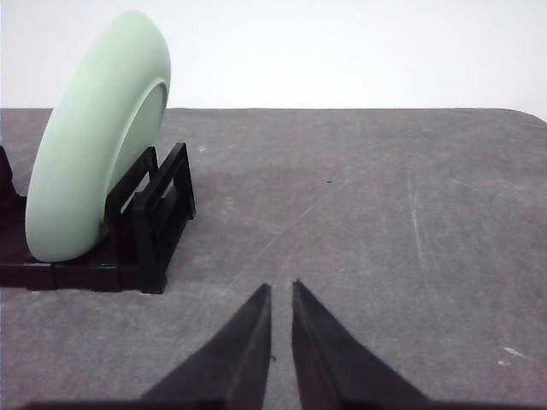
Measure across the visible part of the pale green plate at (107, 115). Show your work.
Actual size ≈ 17.6 cm
Opposite edges: (35, 256), (156, 27)
Size in the image = √((156 - 35)² + (256 - 27)²) = 259 px
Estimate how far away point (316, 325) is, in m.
0.095
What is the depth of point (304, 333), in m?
0.092
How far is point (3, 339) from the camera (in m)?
0.261
